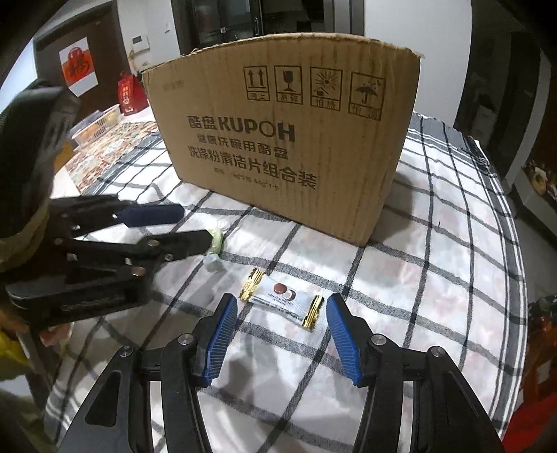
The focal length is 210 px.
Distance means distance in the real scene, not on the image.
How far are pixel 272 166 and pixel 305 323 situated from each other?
113 millimetres

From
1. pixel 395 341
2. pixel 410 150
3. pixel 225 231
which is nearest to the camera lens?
pixel 395 341

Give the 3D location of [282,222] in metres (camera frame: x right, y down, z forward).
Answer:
(0.001, -0.016, 0.197)

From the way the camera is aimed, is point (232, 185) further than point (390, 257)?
Yes

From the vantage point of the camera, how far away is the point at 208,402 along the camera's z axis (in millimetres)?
108

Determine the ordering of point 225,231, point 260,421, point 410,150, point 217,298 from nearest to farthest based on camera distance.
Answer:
point 260,421
point 217,298
point 225,231
point 410,150

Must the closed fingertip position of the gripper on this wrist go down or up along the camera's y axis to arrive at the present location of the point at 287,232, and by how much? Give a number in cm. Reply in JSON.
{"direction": "up", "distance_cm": 4.3}

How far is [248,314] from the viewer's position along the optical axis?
0.147 meters

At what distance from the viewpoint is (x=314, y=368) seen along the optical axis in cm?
12.1

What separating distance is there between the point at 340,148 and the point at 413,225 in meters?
0.126

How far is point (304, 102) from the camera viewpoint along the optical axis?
10.0cm

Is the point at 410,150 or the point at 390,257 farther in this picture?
the point at 410,150

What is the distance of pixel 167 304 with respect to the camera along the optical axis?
0.154 meters

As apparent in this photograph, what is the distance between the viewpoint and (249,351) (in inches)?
5.18

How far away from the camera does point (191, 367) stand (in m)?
0.064

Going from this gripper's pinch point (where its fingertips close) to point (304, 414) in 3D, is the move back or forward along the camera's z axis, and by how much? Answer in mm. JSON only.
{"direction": "back", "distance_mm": 27}

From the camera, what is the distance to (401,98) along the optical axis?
7.2 centimetres

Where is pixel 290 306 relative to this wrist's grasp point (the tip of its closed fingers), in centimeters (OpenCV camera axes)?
(0.5, 0.8, 1.1)

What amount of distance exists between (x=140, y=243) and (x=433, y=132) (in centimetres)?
50.6

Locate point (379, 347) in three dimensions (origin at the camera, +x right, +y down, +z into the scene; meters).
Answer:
(0.037, 0.041, 0.069)

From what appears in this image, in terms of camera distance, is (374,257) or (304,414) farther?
(374,257)

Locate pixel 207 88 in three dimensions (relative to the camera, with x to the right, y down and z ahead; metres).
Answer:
(-0.053, -0.107, 0.118)

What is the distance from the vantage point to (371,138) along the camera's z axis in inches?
3.81

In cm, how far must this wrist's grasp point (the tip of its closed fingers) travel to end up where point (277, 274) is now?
3.8

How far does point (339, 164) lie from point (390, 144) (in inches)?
1.39

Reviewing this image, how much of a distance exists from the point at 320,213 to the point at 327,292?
0.201 ft

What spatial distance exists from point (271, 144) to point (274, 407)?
0.569 feet
